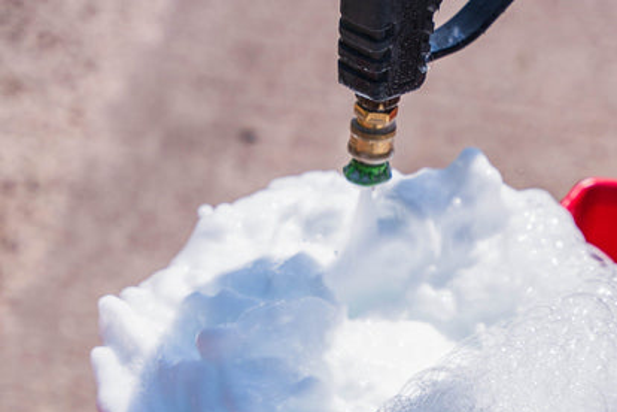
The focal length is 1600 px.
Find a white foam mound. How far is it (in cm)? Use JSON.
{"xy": [397, 397], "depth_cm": 79.0}
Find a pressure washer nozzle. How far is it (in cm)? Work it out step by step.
Location: (371, 141)
Endpoints: (364, 185), (377, 102)
Size in the image = √((377 - 364)² + (185 - 102)²) = 84 px
True size ≈ 4.3 cm
Depth = focal length · true size / size in the image = 1600 · 4.3 / 84 = 81.9 cm
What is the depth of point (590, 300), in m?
0.837
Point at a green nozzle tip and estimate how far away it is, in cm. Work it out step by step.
Location: (367, 173)
Endpoints: (343, 172), (391, 173)
Size in the image = √((391 - 343)² + (173 - 172)²) = 48 px
True size ≈ 2.5 cm
Depth = focal length · true size / size in the image = 1600 · 2.5 / 48 = 83.3 cm
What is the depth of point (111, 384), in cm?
84.5
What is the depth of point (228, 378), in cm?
81.8
